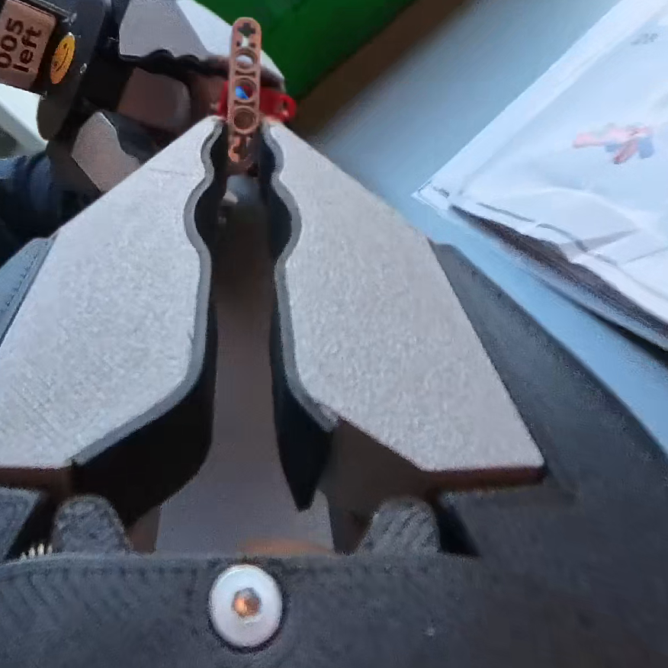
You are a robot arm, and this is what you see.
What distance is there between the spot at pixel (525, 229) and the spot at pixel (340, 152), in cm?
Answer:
15.8 cm
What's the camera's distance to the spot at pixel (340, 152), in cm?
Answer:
33.4 cm
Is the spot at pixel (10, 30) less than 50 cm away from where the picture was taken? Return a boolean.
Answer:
true
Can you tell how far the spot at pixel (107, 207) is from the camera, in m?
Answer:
0.096 m
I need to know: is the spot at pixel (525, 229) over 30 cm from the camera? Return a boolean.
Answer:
false
